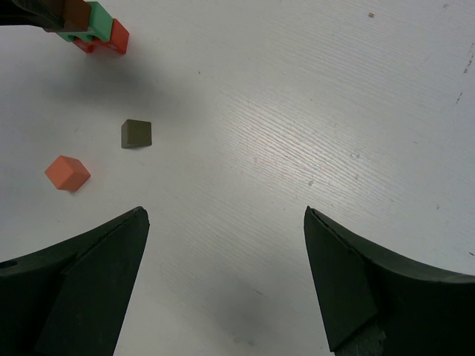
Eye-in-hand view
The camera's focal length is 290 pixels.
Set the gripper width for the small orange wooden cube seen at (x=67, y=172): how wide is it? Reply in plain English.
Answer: 1.6 in wide.
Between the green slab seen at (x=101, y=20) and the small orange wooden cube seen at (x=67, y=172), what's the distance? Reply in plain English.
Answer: About 6.9 in apart.
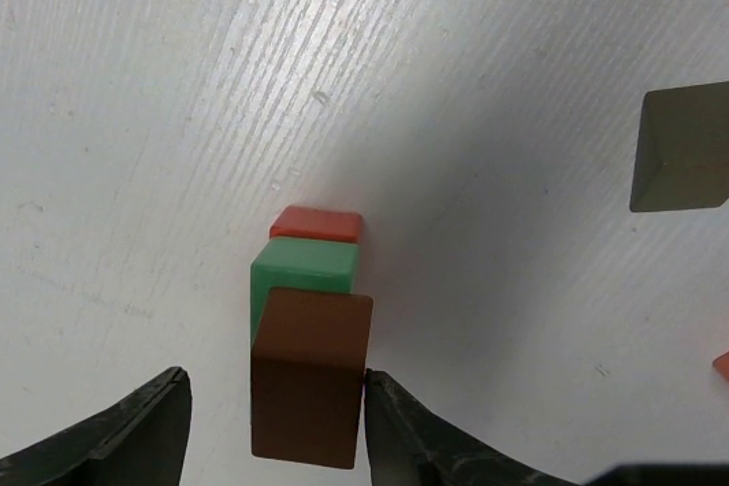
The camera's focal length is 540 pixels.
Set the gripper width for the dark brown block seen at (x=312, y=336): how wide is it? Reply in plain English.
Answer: 1.1 in wide.
